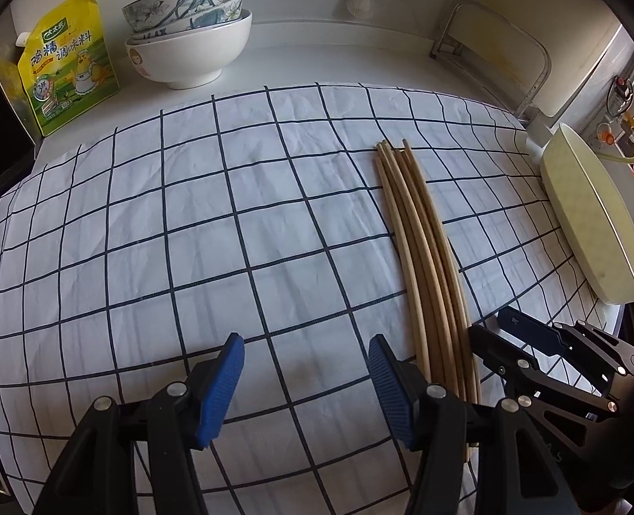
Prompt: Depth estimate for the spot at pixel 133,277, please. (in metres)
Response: 0.124 metres.

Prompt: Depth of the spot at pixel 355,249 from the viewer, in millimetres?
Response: 151 millimetres.

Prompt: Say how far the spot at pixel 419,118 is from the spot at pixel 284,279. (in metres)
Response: 0.204 metres.

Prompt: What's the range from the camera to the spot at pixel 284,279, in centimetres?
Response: 13.8 centimetres.

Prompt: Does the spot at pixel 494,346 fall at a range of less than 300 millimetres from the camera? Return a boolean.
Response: True

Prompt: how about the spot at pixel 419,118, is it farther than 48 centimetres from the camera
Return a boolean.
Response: False

